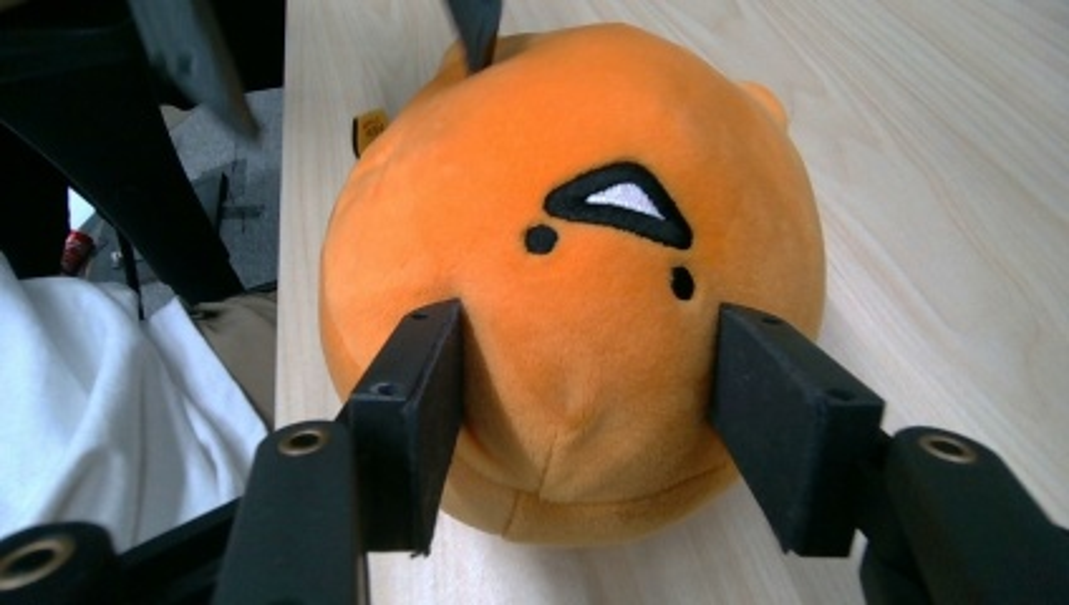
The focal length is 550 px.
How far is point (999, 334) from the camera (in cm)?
17.3
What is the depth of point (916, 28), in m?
0.264
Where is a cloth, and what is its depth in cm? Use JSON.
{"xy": [132, 427], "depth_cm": 25.5}
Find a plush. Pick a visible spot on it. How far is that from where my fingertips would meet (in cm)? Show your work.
Where the fingertips would meet: at (577, 334), depth ≈ 11.2 cm
Plush: at (576, 195), depth ≈ 9.5 cm
Forward = object depth - fingertip depth = 9.5 - 11.2 = -1.7 cm
Right of the fingertips ≈ -0.2 cm
Down from the fingertips ≈ -2.5 cm
Total distance = √(forward² + right² + down²) = √((-1.7)² + (-0.2)² + (-2.5)²) = 3.0 cm
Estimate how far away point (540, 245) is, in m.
0.095
